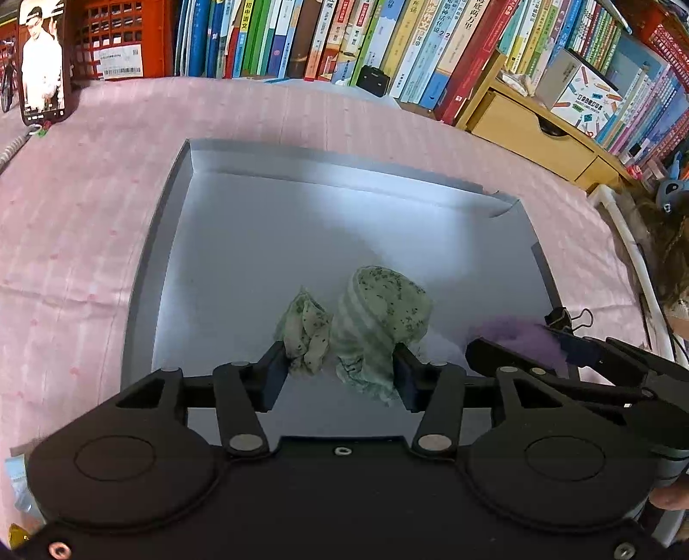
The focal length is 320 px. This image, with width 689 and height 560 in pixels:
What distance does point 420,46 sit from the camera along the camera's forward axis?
0.320m

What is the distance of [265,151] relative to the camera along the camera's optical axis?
8.56 inches

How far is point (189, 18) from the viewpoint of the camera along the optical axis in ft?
0.766

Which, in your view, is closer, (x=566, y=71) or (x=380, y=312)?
(x=380, y=312)

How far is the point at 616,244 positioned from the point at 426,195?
15.72 inches

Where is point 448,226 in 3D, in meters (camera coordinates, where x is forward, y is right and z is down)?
(0.265, 0.091, -0.038)

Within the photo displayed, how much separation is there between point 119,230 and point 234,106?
6.83 inches

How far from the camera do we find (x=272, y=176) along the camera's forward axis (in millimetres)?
233

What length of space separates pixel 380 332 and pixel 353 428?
0.245ft

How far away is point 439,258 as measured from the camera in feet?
0.801

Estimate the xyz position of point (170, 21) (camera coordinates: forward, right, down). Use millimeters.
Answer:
(223, -181, -262)

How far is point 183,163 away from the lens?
195 millimetres

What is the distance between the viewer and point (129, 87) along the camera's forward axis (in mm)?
252

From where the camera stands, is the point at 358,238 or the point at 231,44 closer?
the point at 358,238

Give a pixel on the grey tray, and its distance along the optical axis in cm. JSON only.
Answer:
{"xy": [155, 258], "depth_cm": 16.1}

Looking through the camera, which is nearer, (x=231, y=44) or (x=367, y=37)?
(x=231, y=44)

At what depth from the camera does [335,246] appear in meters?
0.222

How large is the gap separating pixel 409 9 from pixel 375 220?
0.276 meters
